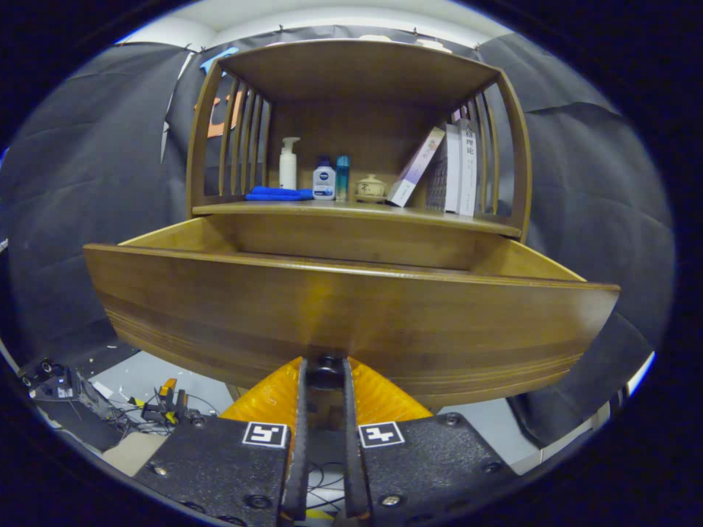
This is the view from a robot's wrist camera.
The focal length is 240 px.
Query: Estimate, in the real 3D scene, the distance from the drawer located at (354, 252) to the small ceramic lidded jar located at (370, 187). Answer in meters. A rough figure will do.
Result: 0.23 m.
Query: What distance is the spot at (337, 279) from the camera at, in meters? A rough figure will do.
Result: 0.12 m.
Query: I need to know which is nearer the camera, the drawer located at (354, 252) or the small ceramic lidded jar located at (370, 187).
Result: The drawer.
